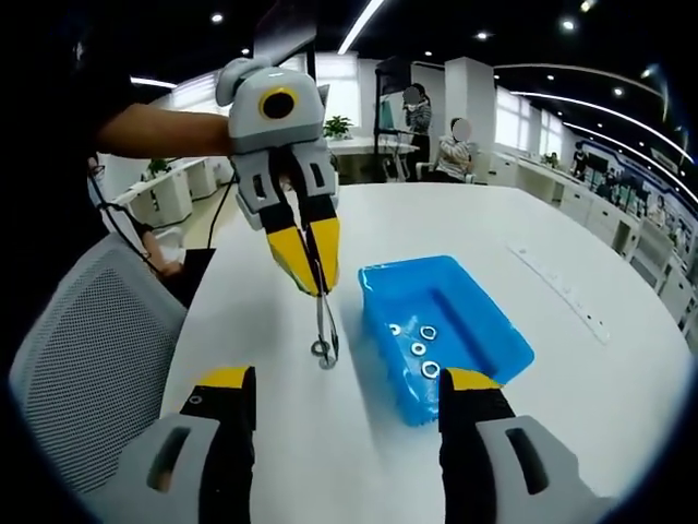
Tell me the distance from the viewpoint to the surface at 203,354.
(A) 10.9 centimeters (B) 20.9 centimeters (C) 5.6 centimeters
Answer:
B
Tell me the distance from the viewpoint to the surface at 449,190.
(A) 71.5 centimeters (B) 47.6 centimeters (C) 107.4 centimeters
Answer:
A
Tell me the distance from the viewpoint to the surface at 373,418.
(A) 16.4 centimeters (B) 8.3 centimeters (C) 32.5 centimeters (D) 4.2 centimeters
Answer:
A
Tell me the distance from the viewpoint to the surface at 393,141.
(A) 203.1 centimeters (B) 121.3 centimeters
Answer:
A
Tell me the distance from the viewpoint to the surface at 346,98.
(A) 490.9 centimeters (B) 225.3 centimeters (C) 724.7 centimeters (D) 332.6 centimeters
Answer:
D
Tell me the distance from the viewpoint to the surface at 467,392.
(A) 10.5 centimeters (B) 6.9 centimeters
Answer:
B
